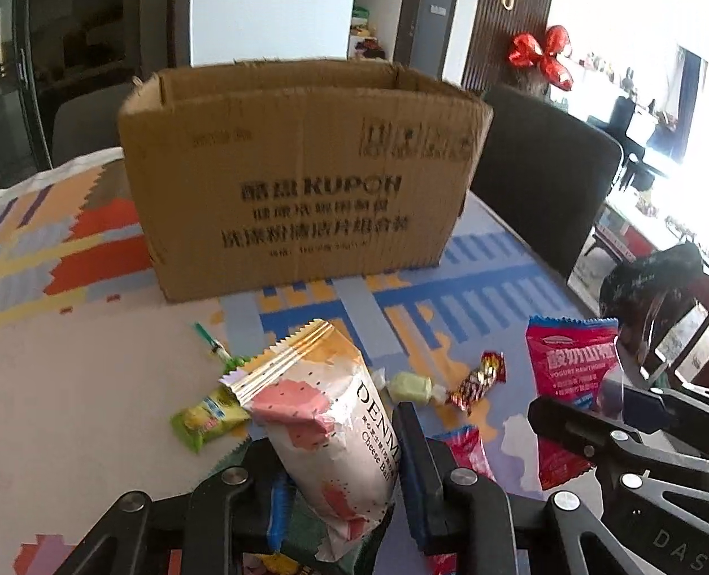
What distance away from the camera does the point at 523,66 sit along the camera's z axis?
198.1cm

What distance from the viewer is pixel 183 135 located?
0.156 meters

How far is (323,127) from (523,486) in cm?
24.2

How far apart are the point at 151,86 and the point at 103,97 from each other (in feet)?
1.818

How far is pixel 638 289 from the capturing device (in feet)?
1.361

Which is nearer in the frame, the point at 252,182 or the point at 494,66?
the point at 252,182

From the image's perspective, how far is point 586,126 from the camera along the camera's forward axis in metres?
0.545

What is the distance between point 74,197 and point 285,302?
38.8cm

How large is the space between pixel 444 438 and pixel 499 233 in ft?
0.860

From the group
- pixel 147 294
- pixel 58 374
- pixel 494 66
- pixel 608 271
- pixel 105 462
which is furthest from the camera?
pixel 494 66

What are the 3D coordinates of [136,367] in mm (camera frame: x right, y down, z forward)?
(-147, 50, 197)

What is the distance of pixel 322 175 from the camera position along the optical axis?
0.204m

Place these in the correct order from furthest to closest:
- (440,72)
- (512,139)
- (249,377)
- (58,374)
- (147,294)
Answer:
(440,72)
(512,139)
(147,294)
(58,374)
(249,377)

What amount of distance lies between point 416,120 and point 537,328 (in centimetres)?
13.9

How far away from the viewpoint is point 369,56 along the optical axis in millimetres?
3010

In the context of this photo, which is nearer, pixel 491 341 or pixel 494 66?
pixel 491 341

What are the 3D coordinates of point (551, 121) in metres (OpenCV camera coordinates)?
(0.420, -0.370, 0.598)

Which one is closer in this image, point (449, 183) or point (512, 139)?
point (449, 183)

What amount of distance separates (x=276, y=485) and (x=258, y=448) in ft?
0.053

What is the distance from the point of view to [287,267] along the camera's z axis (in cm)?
25.2

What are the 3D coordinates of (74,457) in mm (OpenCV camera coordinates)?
(-174, 99, 142)

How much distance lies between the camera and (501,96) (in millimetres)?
676

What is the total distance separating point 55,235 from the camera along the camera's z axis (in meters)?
0.297
